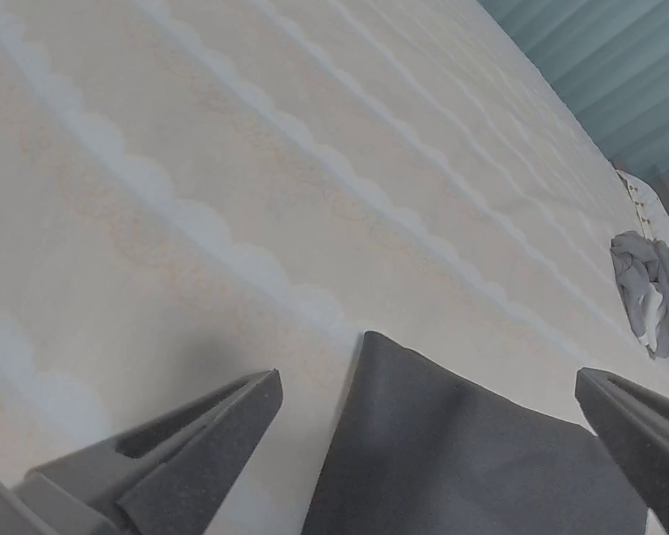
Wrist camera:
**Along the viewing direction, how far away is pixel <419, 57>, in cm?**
28.2 centimeters

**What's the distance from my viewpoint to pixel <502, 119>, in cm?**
34.3 centimeters

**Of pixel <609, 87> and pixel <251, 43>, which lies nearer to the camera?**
pixel <251, 43>

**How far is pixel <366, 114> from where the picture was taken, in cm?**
20.3 centimeters

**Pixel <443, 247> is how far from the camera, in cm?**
19.4 centimeters

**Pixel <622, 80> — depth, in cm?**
86.2 centimeters

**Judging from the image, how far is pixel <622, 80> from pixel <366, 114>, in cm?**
152.4 centimeters

